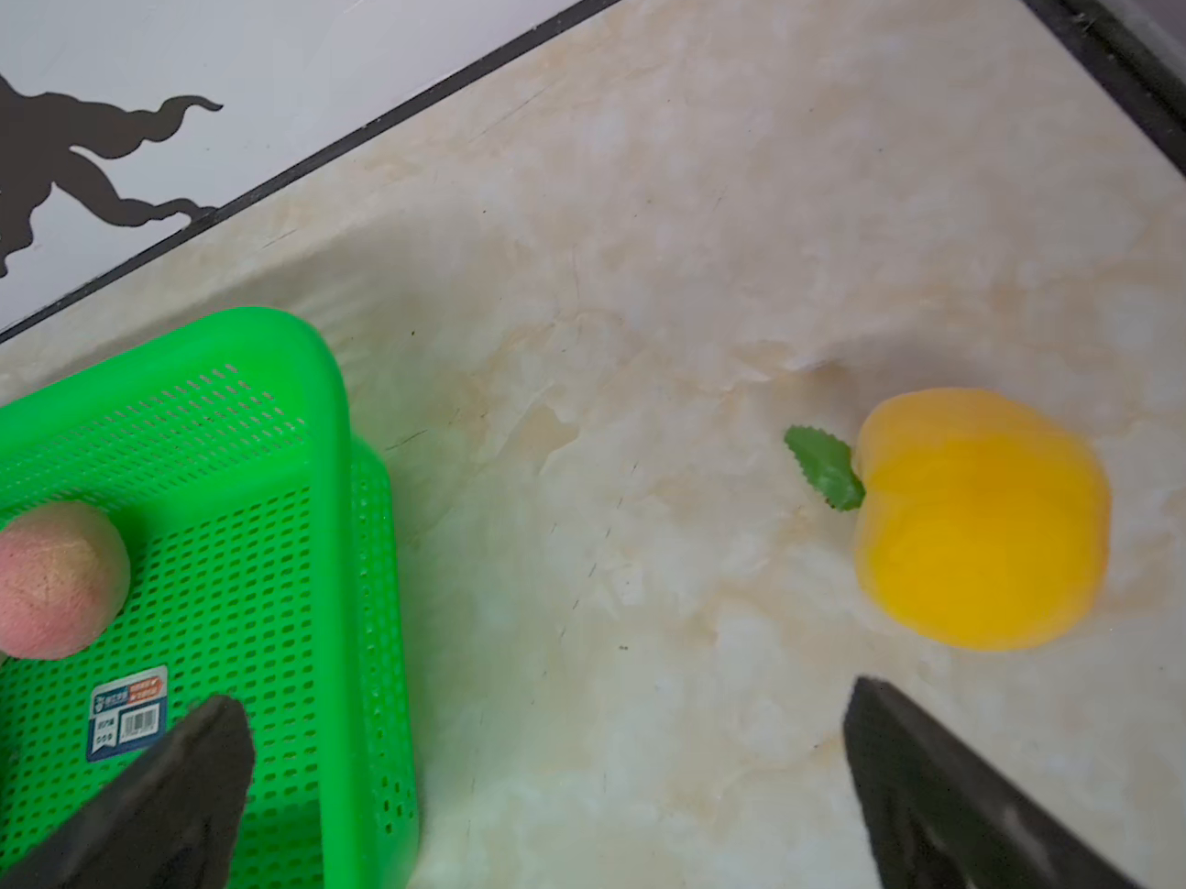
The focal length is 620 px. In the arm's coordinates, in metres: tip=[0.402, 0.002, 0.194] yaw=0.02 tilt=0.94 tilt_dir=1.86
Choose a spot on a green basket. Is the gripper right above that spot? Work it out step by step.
Green basket: pixel (196, 436)
Where the gripper would land: (702, 700)
Offset right in the picture ≈ -0.243 m
Offset up in the picture ≈ 0.114 m
Picture right, in the arm's axes = (cos(yaw), sin(yaw)) = (cos(0.02), sin(0.02)) = (1.000, 0.020)
Picture up, in the arm's axes = (-sin(yaw), cos(yaw)) = (-0.020, 1.000)
Move = offset right × picture right + offset up × picture up = -0.243 × (1.000, 0.020) + 0.114 × (-0.020, 1.000) = (-0.245, 0.109) m
Goal = tip + move = (0.402, 0.002) + (-0.245, 0.109) = (0.157, 0.111) m
Distance to move = √((-0.245)² + 0.109²) = 0.268 m
Lined up (within 0.02 m)? 0.268 ≥ 0.02, so no
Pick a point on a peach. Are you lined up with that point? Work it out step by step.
Peach: pixel (44, 582)
Where the gripper would land: (702, 700)
Offset right in the picture ≈ -0.314 m
Offset up in the picture ≈ 0.046 m
Picture right, in the arm's axes = (cos(yaw), sin(yaw)) = (cos(0.02), sin(0.02)) = (1.000, 0.020)
Picture up, in the arm's axes = (-sin(yaw), cos(yaw)) = (-0.020, 1.000)
Move = offset right × picture right + offset up × picture up = -0.314 × (1.000, 0.020) + 0.046 × (-0.020, 1.000) = (-0.315, 0.040) m
Goal = tip + move = (0.402, 0.002) + (-0.315, 0.040) = (0.087, 0.042) m
Distance to move = √((-0.315)² + 0.040²) = 0.318 m
Lined up (within 0.02 m)? 0.318 ≥ 0.02, so no
